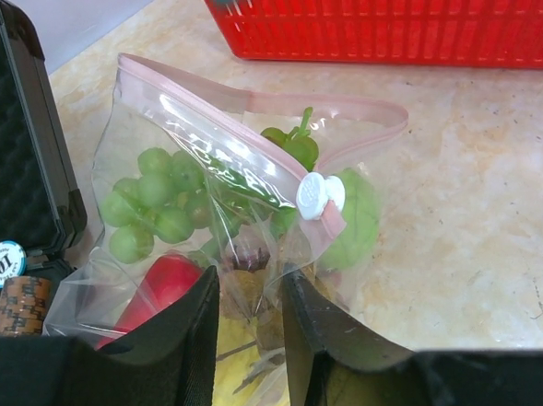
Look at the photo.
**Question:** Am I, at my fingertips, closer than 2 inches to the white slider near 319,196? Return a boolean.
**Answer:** True

